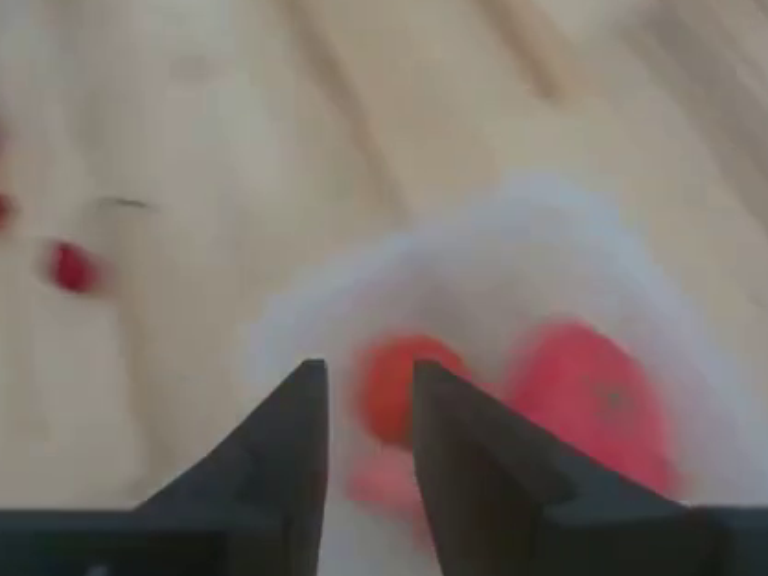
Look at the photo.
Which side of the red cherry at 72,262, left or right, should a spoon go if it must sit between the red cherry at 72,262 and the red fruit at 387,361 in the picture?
Right
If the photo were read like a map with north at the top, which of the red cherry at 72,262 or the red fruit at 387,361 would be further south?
The red fruit
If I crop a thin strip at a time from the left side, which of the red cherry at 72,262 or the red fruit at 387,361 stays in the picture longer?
The red fruit
